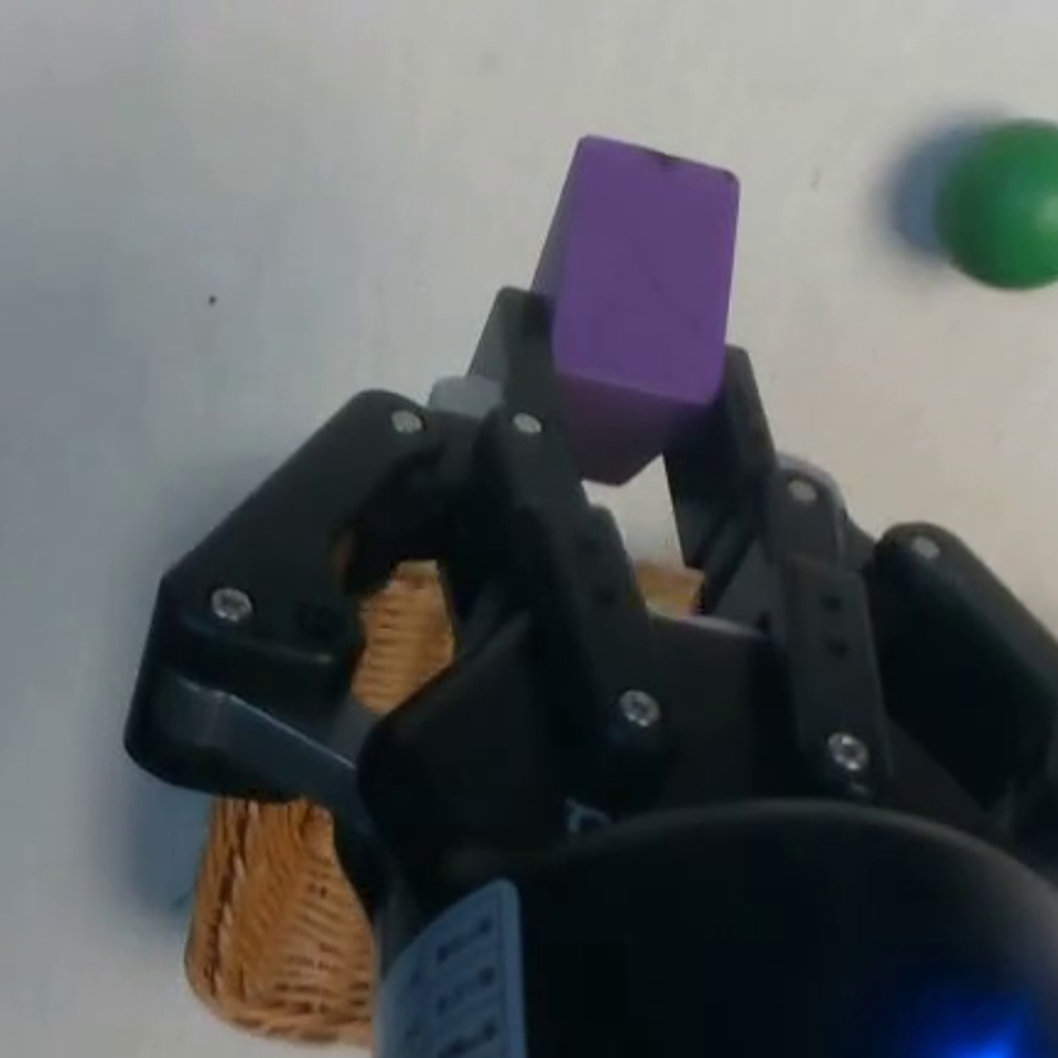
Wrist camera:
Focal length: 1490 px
> Not the length, the width: how wide is the purple block in centimeters?
About 2.5 cm.
> Between the green ball @ [1024, 195] and the basket @ [278, 931], how far is it in centimeters?
About 31.4 cm.
> i need the depth for the green ball
I need it in centimeters.
About 38.1 cm.
> Who is nearer to the camera, the purple block or the basket?
The purple block.
> how long is the purple block actually, not in the image
I need it in centimeters.
About 4.9 cm.
